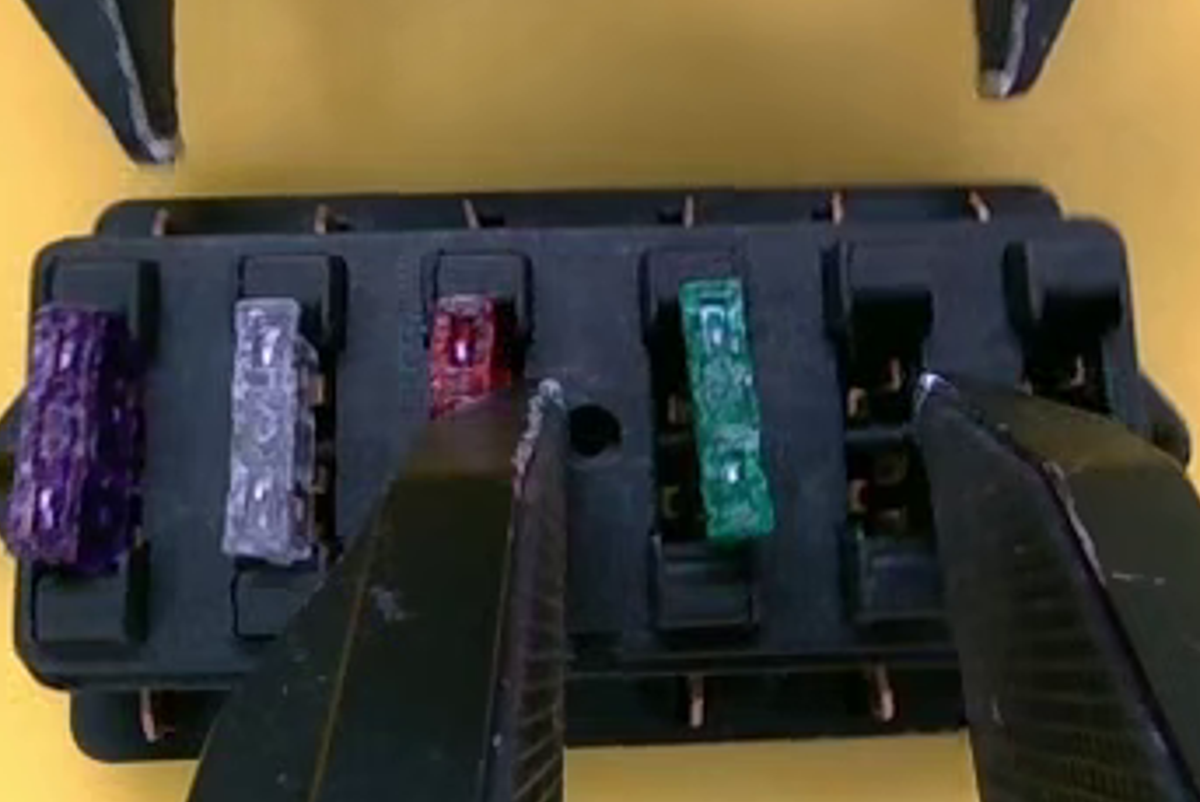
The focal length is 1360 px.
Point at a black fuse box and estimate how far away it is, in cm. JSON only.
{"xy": [806, 628], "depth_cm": 10.7}
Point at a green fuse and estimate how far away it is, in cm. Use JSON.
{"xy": [729, 425], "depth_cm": 10.3}
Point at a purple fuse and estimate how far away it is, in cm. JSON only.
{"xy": [75, 488], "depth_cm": 10.1}
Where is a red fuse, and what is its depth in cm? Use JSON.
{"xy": [470, 330], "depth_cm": 10.7}
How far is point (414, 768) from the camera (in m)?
0.06
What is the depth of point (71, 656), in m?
0.10
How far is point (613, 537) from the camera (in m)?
0.11
